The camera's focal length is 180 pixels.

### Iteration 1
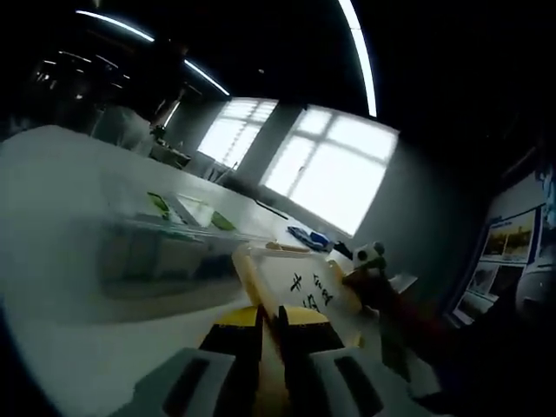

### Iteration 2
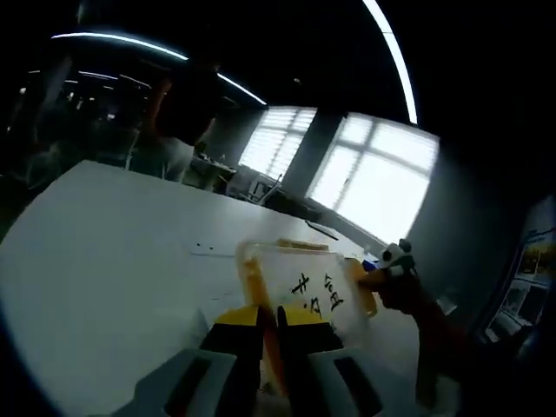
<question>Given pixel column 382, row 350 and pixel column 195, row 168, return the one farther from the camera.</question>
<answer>pixel column 195, row 168</answer>
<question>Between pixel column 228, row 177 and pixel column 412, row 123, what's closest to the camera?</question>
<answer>pixel column 412, row 123</answer>
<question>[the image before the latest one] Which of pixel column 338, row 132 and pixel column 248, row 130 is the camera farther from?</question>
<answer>pixel column 248, row 130</answer>
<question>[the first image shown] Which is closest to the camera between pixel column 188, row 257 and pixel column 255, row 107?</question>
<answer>pixel column 188, row 257</answer>
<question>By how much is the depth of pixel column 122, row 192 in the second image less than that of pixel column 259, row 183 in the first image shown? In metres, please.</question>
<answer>2.6</answer>
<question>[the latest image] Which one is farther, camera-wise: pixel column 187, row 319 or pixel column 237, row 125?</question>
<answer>pixel column 237, row 125</answer>
